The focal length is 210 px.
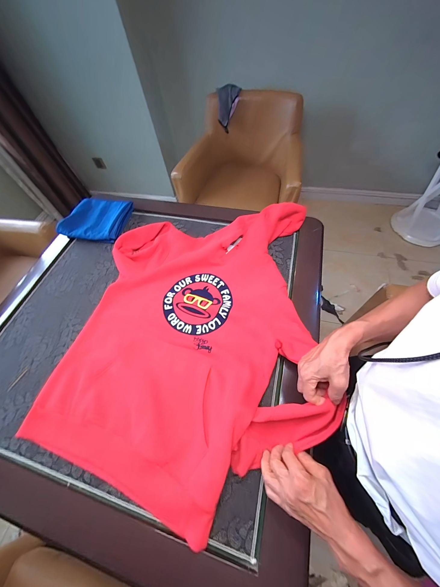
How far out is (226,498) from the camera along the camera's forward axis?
1.299 ft

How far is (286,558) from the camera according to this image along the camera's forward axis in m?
0.356

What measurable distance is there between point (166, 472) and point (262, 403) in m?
0.228

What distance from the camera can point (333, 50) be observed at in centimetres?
70.0

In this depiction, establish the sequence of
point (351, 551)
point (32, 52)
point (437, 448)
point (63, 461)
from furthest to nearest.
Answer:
point (32, 52) > point (63, 461) > point (351, 551) > point (437, 448)

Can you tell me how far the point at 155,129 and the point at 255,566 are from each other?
186.8 cm

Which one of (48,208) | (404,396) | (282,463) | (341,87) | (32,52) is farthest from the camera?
(48,208)

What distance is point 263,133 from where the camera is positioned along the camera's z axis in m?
1.208

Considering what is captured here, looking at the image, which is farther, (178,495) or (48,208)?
(48,208)

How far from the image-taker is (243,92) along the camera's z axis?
1.086 m

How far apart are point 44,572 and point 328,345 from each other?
957 mm

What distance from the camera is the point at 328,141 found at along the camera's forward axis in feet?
4.059

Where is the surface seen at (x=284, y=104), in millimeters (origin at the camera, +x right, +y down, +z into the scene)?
(319, -929, 1041)

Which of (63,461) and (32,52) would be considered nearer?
(63,461)

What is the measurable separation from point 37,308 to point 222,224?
2.097ft

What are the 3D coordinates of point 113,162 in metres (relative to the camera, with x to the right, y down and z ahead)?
(-0.780, -0.966, 1.556)

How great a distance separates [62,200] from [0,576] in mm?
1886

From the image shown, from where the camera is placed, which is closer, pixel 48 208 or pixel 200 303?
pixel 200 303

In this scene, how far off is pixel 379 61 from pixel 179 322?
1.166m

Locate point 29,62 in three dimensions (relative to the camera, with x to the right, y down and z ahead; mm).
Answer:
(-978, -1183, 1085)

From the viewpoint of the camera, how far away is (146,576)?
1.133 ft

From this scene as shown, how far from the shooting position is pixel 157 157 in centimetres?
153.0

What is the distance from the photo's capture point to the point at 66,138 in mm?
1405
